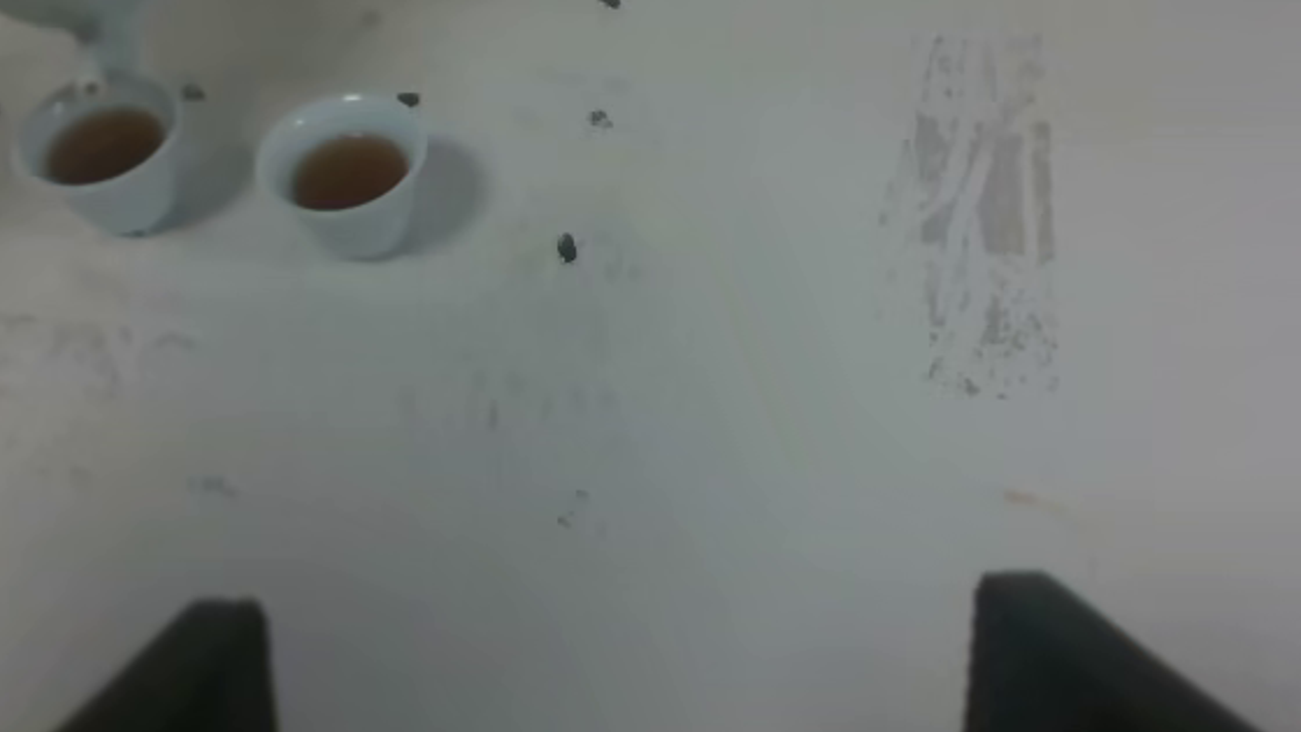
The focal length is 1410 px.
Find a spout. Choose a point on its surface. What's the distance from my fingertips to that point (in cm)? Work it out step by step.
Where the fingertips would meet: pixel (591, 643), depth ≈ 12.0 cm
Spout: pixel (108, 54), depth ≈ 52.9 cm
Forward = object depth - fingertip depth = 52.9 - 12.0 = 40.9 cm
Right of the fingertips ≈ -17.1 cm
Down from the fingertips ≈ -11.8 cm
Total distance = sqrt(forward^2 + right^2 + down^2) = sqrt(40.9^2 + (-17.1)^2 + (-11.8)^2) = 45.9 cm
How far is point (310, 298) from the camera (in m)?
0.484
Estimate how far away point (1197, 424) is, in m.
0.423
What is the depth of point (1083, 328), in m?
0.448
